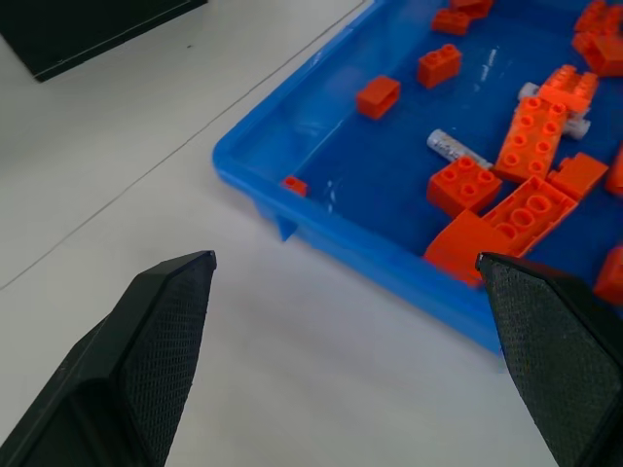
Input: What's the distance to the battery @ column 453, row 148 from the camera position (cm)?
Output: 25.0 centimeters
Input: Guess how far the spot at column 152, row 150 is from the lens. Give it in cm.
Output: 28.9 centimeters
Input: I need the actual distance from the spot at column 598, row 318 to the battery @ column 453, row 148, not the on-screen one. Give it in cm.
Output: 20.4 centimeters
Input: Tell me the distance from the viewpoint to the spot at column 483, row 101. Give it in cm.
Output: 28.5 centimeters
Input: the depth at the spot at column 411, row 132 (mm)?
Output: 274 millimeters
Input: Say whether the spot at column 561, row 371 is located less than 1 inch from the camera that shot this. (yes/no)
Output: No
